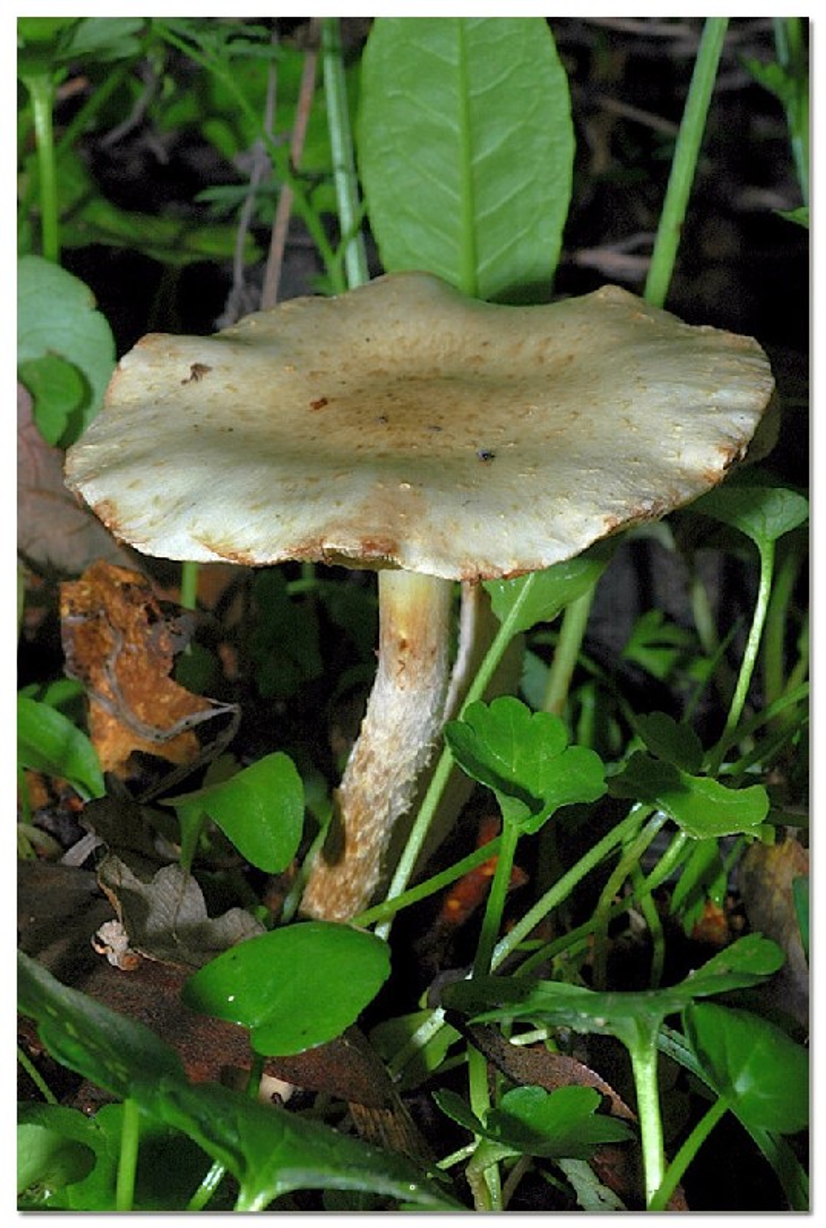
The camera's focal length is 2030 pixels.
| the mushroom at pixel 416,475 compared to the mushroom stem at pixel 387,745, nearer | The mushroom. |
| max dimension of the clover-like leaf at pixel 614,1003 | 3.7 centimeters. |
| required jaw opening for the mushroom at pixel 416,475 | 8.1 centimeters. |
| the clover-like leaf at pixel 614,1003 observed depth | 21.2 centimeters. |
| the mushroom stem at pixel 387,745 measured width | 1.0 centimeters. |
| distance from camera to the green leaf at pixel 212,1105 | 19.9 centimeters. |
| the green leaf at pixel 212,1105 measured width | 2.1 centimeters. |
